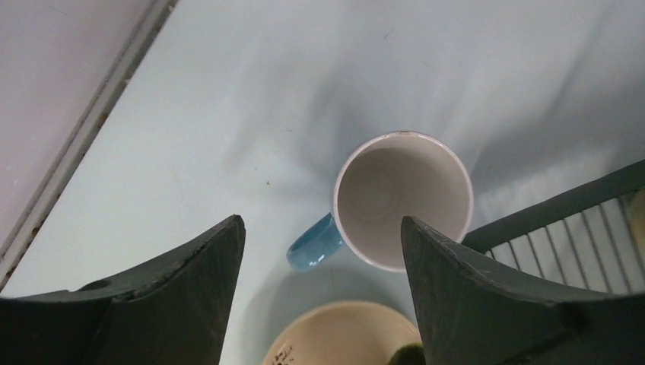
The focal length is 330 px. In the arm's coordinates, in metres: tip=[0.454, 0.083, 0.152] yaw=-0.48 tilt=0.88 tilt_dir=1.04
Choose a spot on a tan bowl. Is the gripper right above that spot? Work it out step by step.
Tan bowl: pixel (350, 332)
Where the gripper would land: (310, 203)
Offset right in the picture ≈ 0.034 m
Offset up in the picture ≈ -0.112 m
Picture right, in the arm's axes = (cos(yaw), sin(yaw)) = (cos(-0.48), sin(-0.48)) = (0.887, -0.462)
Picture up, in the arm's axes = (-sin(yaw), cos(yaw)) = (0.462, 0.887)
Move = offset right · picture right + offset up · picture up = 0.034 · (0.887, -0.462) + (-0.112) · (0.462, 0.887) = (-0.022, -0.115) m
New position = tip + move = (0.454, 0.083) + (-0.022, -0.115) = (0.432, -0.032) m
Distance to move = √((-0.022)² + (-0.115)²) = 0.117 m
Lined up (within 0.02 m)? 0.117 ≥ 0.02, so no
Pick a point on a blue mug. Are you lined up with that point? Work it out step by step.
Blue mug: pixel (379, 182)
Where the gripper would land: (310, 203)
Offset right in the picture ≈ 0.059 m
Offset up in the picture ≈ 0.018 m
Picture right, in the arm's axes = (cos(yaw), sin(yaw)) = (cos(-0.48), sin(-0.48)) = (0.887, -0.462)
Picture up, in the arm's axes = (-sin(yaw), cos(yaw)) = (0.462, 0.887)
Move = offset right · picture right + offset up · picture up = 0.059 · (0.887, -0.462) + 0.018 · (0.462, 0.887) = (0.061, -0.011) m
New position = tip + move = (0.454, 0.083) + (0.061, -0.011) = (0.515, 0.072) m
Distance to move = √(0.061² + (-0.011)²) = 0.062 m
Lined up (within 0.02 m)? 0.062 ≥ 0.02, so no
